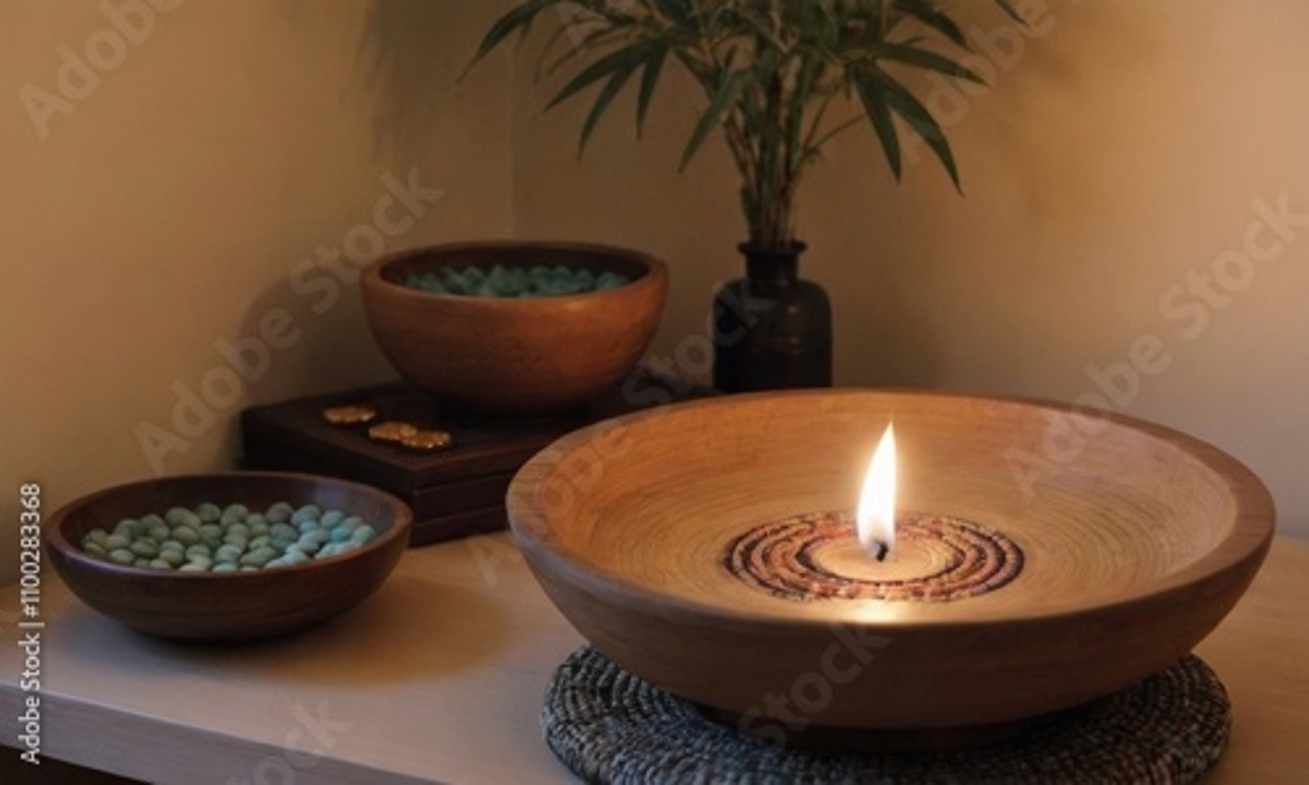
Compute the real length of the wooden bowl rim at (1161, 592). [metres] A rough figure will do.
That's around 0.4 m.
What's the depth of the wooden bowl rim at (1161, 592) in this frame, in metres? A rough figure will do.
About 1.3 m from the camera.
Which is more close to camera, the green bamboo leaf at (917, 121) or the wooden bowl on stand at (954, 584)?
That would be the wooden bowl on stand.
